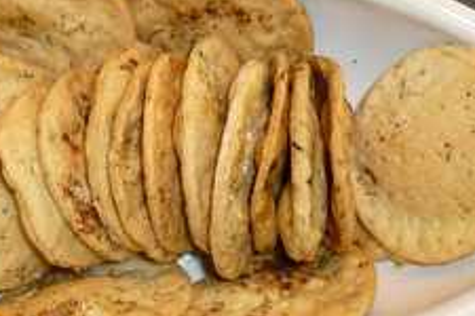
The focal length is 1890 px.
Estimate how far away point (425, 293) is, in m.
0.580
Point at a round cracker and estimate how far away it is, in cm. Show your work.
Position in the image: (442, 152)
Opposite edges: (410, 260), (473, 47)
Span in the image = √((473 − 410)² + (260 − 47)²) = 222 px
True span ≈ 6.8 cm
Depth = focal length × true span ÷ span in the image = 1890 × 6.8 ÷ 222 = 57.9 cm
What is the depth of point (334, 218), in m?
0.556
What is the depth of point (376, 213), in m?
0.581
